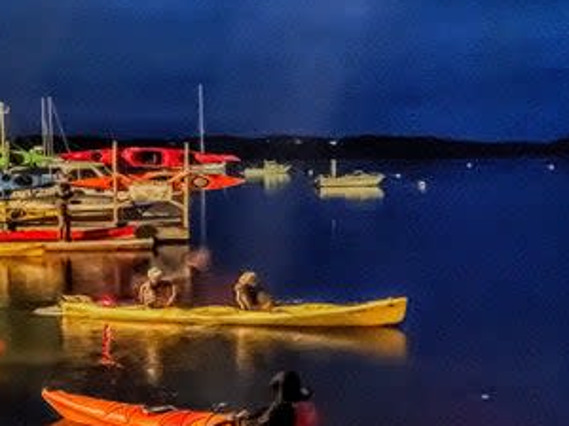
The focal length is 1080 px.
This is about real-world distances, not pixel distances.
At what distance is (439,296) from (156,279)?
34.8ft

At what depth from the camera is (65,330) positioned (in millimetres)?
23549

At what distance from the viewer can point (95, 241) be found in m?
37.2

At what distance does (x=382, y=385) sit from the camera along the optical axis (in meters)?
19.1

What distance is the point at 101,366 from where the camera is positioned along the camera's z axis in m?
20.0

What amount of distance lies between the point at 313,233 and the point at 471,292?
22.1 meters

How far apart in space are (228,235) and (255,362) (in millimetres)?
31649

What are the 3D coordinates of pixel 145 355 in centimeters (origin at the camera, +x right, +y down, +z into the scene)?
(-271, 277, 2106)

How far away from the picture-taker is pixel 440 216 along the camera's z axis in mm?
69997

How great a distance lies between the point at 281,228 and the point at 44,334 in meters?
35.2

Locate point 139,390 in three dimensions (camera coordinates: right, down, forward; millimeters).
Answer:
(-2454, 3021, 18291)

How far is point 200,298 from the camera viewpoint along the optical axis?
29.8 meters

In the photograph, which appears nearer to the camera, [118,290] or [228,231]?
[118,290]

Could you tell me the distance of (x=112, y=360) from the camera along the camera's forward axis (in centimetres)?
2055

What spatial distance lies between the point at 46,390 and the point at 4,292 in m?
13.3

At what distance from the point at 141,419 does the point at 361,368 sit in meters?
6.50

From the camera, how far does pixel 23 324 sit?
80.0 ft

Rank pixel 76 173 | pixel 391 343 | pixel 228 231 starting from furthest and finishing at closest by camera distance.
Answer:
pixel 76 173
pixel 228 231
pixel 391 343

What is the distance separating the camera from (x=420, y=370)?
67.0 feet

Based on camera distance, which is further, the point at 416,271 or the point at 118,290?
the point at 416,271

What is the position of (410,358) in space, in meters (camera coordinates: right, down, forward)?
(2.52, 2.92, 21.48)

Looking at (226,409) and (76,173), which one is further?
(76,173)

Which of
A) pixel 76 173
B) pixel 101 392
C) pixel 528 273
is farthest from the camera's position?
pixel 76 173
